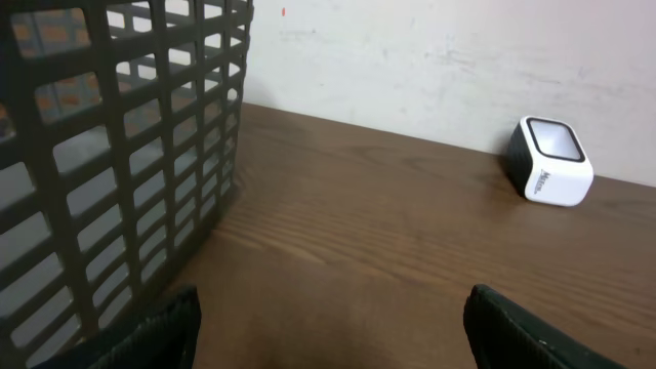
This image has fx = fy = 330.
tcp to the grey basket located at <135, 52> along the approach axis, how far
I need it in centimeters. -> 8.7
How far should the hand move laterally to line up with the grey basket located at <135, 52> in centimeters? Count left as positive. -> 8.6
Vertical offset of the grey basket located at <135, 52> w.r.t. gripper axis, gripper frame. I need it in centimeters. Count down as positive. -> -6.0
